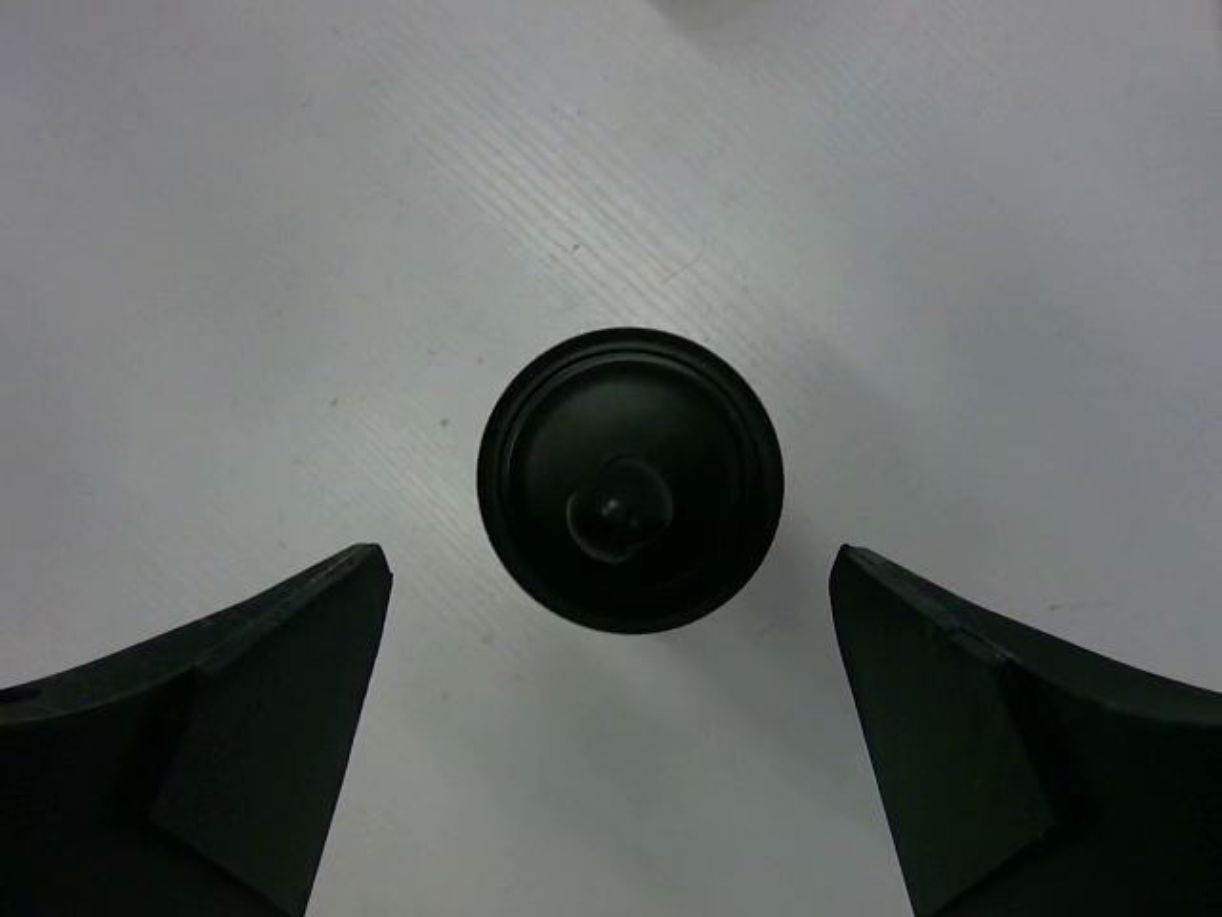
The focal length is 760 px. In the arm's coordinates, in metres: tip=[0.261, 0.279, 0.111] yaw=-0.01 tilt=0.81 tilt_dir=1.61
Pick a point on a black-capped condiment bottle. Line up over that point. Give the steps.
Black-capped condiment bottle: pixel (631, 480)
Spot straight below the gripper: (604, 560)
Error right in the picture ≈ 0.007 m
Error up in the picture ≈ 0.019 m
Picture right, in the arm's axes = (cos(yaw), sin(yaw)) = (cos(-0.01), sin(-0.01)) = (1.000, -0.010)
Picture up, in the arm's axes = (-sin(yaw), cos(yaw)) = (0.010, 1.000)
Move = error right × picture right + error up × picture up = 0.007 × (1.000, -0.010) + 0.019 × (0.010, 1.000) = (0.007, 0.019) m
Target = tip + move = (0.261, 0.279) + (0.007, 0.019) = (0.268, 0.298) m
Distance to move = √(0.007² + 0.019²) = 0.02025 m
Lined up already (within 0.02 m)? 0.02025 ≥ 0.02, so no
